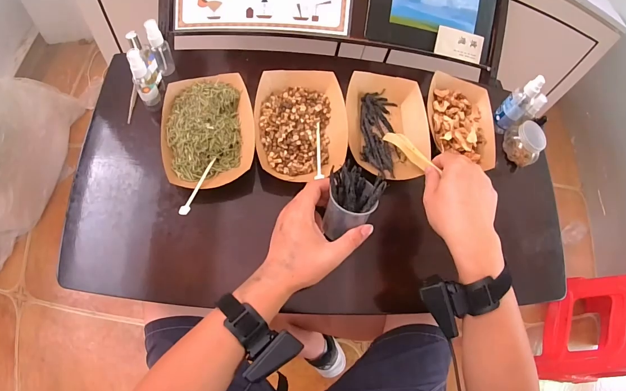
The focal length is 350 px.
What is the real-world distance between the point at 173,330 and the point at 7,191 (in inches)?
30.01

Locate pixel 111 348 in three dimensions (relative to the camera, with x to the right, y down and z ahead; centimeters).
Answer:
(-59.5, 45.6, 82.7)

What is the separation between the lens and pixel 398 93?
0.509 m

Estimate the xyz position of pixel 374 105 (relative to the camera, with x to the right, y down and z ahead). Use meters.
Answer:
(0.093, -0.135, 0.500)

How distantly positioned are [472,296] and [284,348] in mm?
201

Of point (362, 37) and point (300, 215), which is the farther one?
point (362, 37)

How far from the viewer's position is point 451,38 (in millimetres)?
541

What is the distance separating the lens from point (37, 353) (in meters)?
0.764

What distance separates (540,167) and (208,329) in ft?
1.930

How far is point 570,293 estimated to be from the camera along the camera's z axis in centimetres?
82.8

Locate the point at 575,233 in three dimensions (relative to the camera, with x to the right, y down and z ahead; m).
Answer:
(1.040, 0.134, 1.057)

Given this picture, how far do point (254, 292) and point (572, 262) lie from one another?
1.316 meters

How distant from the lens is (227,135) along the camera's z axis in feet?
1.437

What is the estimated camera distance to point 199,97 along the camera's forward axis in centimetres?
43.4

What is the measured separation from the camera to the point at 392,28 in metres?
0.537

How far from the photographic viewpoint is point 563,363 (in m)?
0.753

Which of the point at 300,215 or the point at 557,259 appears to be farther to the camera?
the point at 557,259

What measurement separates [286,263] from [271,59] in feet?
3.575

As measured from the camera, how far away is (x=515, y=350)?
282 mm

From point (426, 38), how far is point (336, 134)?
0.276m
